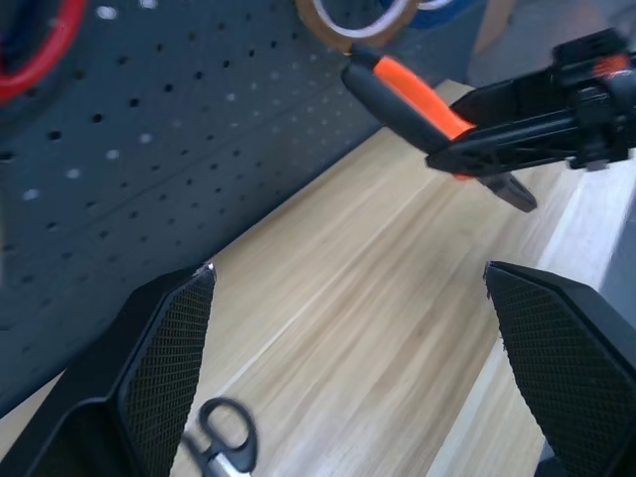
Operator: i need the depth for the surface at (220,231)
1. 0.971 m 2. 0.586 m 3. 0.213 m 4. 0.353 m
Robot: 4
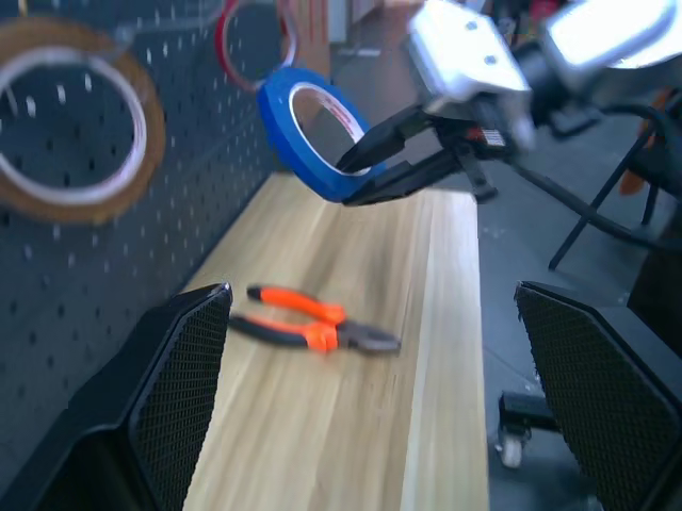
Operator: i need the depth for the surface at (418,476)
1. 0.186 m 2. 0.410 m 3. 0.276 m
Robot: 3
